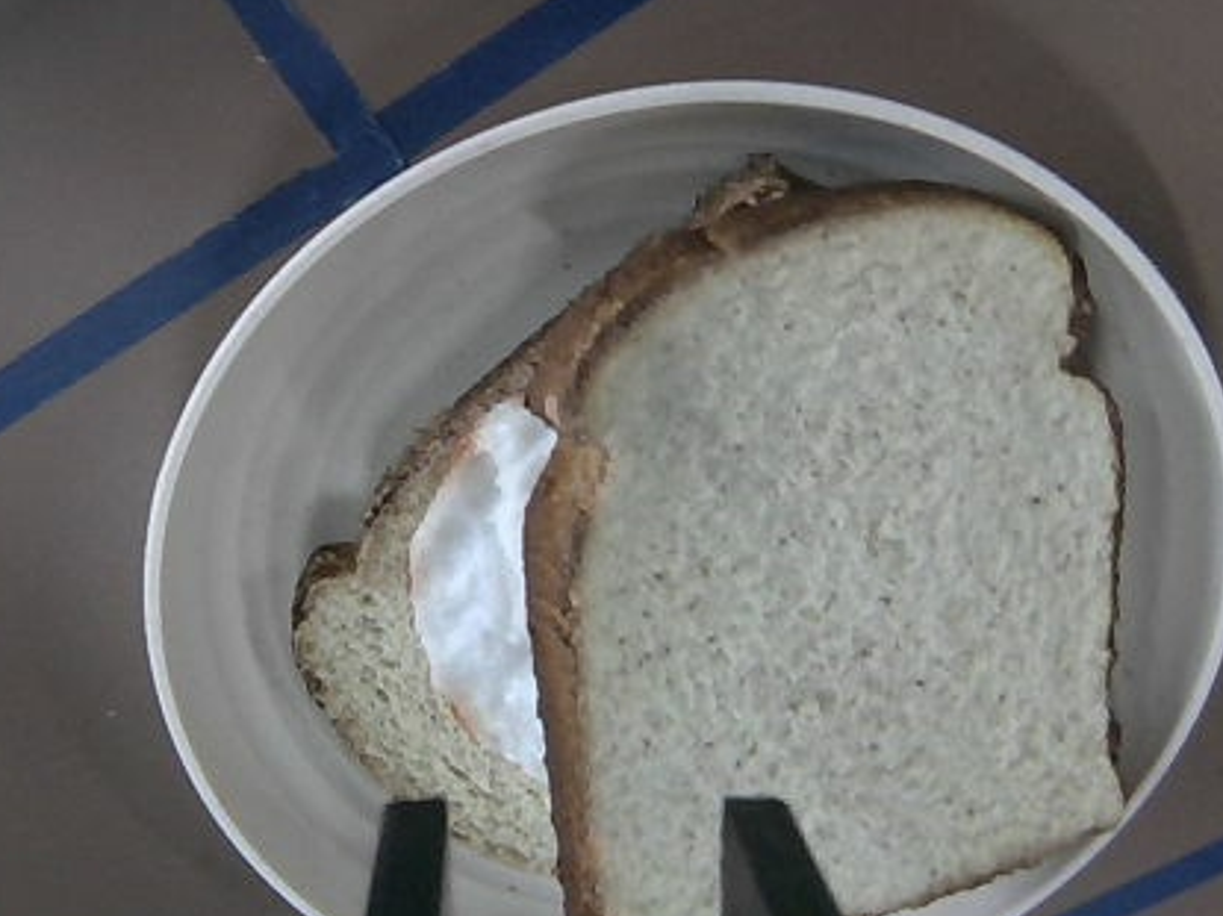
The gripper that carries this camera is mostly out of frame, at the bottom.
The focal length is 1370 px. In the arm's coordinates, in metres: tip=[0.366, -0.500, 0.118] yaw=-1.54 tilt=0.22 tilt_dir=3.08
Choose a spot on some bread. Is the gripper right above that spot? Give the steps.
Bread: pixel (820, 528)
Going straight down, the gripper lands at: (564, 615)
Offset right in the image ≈ 0.042 m
Offset up in the image ≈ 0.010 m
Image right, in the arm's axes = (cos(yaw), sin(yaw)) = (cos(-1.54), sin(-1.54)) = (0.031, -1.000)
Image up, in the arm's axes = (-sin(yaw), cos(yaw)) = (1.000, 0.031)
Move = offset right × image right + offset up × image up = 0.042 × (0.031, -1.000) + 0.010 × (1.000, 0.031) = (0.011, -0.042) m
Target = tip + move = (0.366, -0.500) + (0.011, -0.042) = (0.377, -0.542) m
Length of the move = √(0.011² + (-0.042)²) = 0.043 m
Lined up (within 0.02 m)? 0.043 ≥ 0.02, so no
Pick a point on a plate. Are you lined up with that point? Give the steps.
Plate: pixel (422, 287)
Going straight down, the gripper lands at: (564, 615)
Offset right in the image ≈ -0.024 m
Offset up in the image ≈ 0.047 m
Image right, in the arm's axes = (cos(yaw), sin(yaw)) = (cos(-1.54), sin(-1.54)) = (0.031, -1.000)
Image up, in the arm's axes = (-sin(yaw), cos(yaw)) = (1.000, 0.031)
Move = offset right × image right + offset up × image up = -0.024 × (0.031, -1.000) + 0.047 × (1.000, 0.031) = (0.046, 0.025) m
Target = tip + move = (0.366, -0.500) + (0.046, 0.025) = (0.412, -0.475) m
Length of the move = √(0.046² + 0.025²) = 0.052 m
Lined up (within 0.02 m)? 0.052 ≥ 0.02, so no
